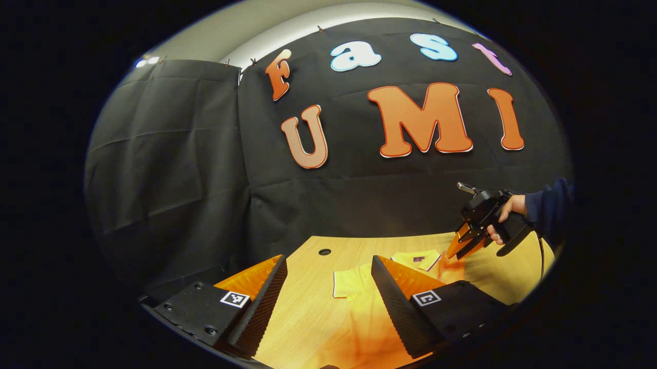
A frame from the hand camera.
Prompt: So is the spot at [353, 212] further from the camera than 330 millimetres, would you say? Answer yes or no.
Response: Yes.

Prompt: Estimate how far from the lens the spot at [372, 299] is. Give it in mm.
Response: Estimated at 335 millimetres.

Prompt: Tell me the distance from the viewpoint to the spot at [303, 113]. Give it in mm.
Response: 666 millimetres or so.

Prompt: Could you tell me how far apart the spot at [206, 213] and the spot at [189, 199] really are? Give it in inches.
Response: 4.7 inches or so.

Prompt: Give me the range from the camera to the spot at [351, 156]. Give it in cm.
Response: 63.3 centimetres from the camera.

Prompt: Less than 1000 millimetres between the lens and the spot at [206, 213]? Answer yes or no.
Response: Yes.

